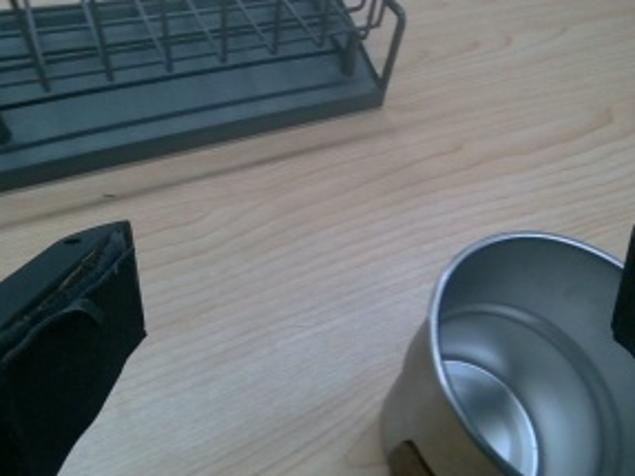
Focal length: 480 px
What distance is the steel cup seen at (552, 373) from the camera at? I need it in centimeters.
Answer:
18cm.
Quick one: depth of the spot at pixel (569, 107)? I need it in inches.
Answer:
13in.
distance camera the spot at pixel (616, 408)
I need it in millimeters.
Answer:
156mm.
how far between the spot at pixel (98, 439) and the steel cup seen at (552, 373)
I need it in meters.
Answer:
0.17m.
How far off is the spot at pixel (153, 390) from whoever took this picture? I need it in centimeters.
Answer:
19cm.
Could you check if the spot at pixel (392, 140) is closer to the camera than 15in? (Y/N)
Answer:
Y.
